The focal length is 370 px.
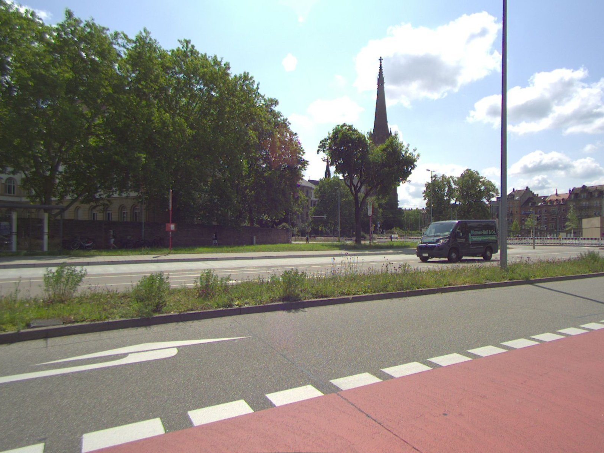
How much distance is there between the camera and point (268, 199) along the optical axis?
43778mm

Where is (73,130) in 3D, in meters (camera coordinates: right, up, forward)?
(-13.79, 5.58, 22.23)

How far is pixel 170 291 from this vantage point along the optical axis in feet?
24.5

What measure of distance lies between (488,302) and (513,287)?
2.63m

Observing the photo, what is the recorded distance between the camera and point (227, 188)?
3880 centimetres

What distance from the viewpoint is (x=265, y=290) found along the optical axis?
780 centimetres

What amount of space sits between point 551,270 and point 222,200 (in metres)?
30.8

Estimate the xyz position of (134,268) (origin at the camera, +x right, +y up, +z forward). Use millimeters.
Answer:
(-6758, -1650, 14858)

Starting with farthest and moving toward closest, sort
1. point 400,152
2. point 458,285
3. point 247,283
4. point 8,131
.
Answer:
point 400,152 > point 8,131 > point 458,285 > point 247,283

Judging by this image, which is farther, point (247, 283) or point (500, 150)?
point (500, 150)

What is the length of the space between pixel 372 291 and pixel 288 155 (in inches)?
1651

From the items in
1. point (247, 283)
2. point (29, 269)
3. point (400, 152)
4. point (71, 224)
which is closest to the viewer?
point (247, 283)

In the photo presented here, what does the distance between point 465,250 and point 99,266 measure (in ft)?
58.3

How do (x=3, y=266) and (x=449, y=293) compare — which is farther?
(x=3, y=266)

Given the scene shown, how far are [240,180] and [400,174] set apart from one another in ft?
92.7

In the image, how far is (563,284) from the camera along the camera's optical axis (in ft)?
33.7

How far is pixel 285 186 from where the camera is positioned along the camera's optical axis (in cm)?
4553

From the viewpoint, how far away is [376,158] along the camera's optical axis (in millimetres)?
33355

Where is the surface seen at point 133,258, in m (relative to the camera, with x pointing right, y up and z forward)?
(-8.11, -1.48, 17.75)

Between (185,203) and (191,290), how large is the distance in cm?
3054

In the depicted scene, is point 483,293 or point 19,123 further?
point 19,123

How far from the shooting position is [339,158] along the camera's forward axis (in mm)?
33697

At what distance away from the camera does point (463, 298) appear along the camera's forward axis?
798 cm
